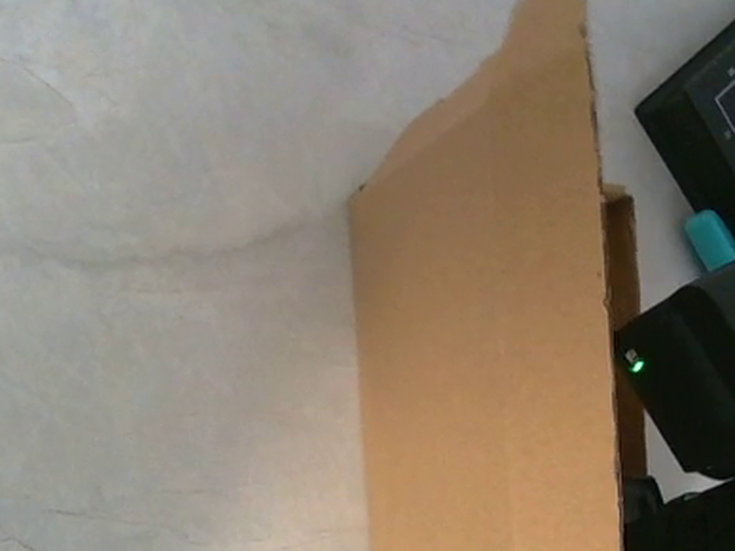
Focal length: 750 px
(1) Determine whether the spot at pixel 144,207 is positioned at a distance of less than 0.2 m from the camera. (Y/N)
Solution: N
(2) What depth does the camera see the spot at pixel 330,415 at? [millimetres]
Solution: 359 mm
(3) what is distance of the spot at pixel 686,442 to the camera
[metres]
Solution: 0.251 m
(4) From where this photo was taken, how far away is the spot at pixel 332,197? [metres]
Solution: 0.369 m
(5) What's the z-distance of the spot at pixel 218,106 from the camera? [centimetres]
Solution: 35.5 cm
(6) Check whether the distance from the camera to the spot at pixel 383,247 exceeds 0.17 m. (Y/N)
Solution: Y
